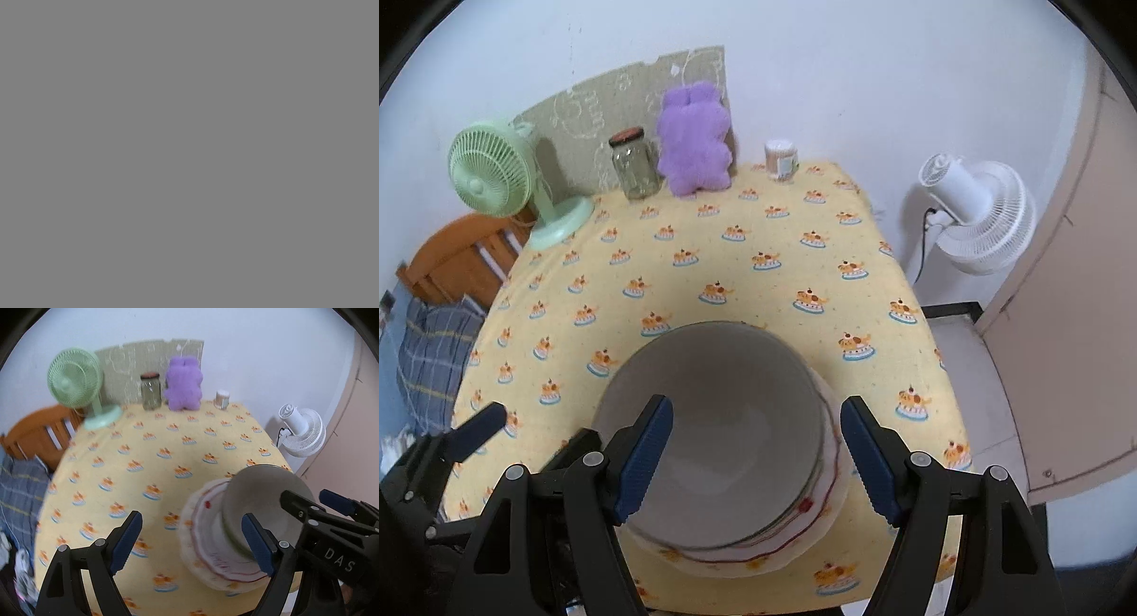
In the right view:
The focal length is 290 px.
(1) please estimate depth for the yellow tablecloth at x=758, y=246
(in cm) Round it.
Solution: Its depth is about 40 cm.
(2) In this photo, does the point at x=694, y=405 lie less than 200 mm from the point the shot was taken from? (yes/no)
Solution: Yes.
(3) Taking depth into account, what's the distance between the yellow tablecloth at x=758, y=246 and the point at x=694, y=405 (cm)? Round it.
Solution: Best guess: 30 cm.
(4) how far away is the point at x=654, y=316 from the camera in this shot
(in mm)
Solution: Close to 343 mm.
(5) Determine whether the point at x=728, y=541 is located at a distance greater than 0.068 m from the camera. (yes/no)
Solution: Yes.
